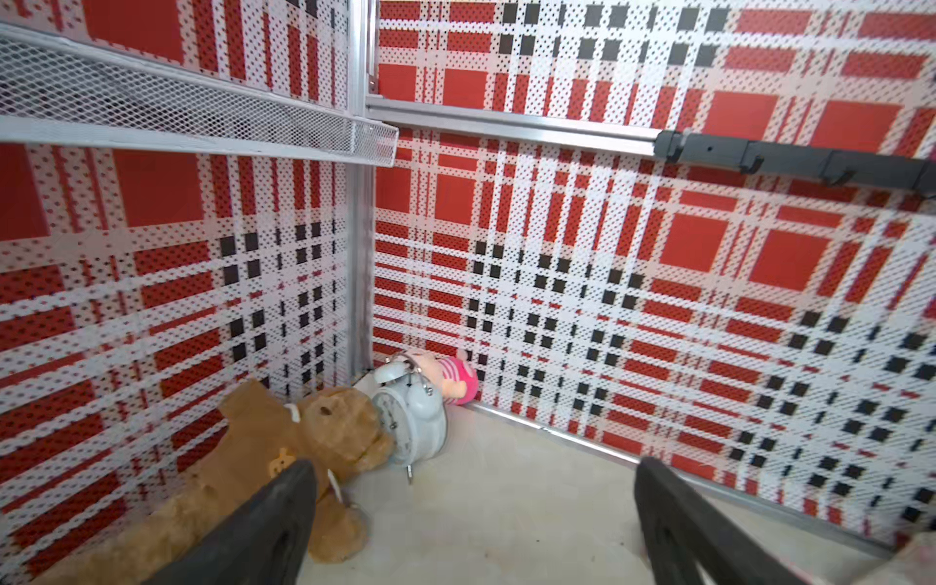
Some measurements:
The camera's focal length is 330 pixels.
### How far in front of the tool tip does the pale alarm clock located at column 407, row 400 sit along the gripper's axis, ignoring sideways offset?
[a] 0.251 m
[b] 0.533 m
a

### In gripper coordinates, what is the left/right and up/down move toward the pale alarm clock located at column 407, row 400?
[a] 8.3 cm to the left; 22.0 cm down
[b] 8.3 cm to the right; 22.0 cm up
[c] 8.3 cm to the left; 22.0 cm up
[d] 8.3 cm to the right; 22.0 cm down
a

